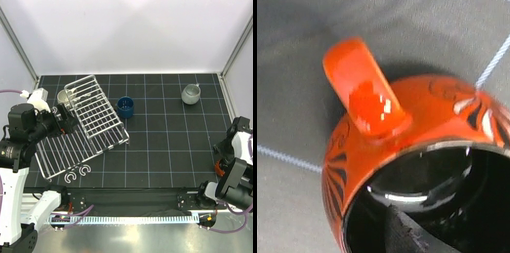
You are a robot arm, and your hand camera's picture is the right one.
What distance is the orange-red cup located at column 433, row 164 from the camera at in cm?
17.6 cm
Is it the point at column 408, row 235 or the point at column 410, row 200 that's closer to the camera?
the point at column 408, row 235
I need to know which is nearer the camera, the point at column 440, row 124 or the point at column 416, row 219.
the point at column 440, row 124
What is the true 3D distance from the point at column 416, row 219 to the orange-red cup located at column 433, row 164 in cm?
2.6 cm
Does the point at column 445, row 215 fall at a range of less than 29 cm from the camera?
yes
How far away does the point at column 311, row 215 sit from the point where this was shot in cm?
19.9 cm
What's the range from the camera to the point at column 408, row 67 in cm?
16.8 cm
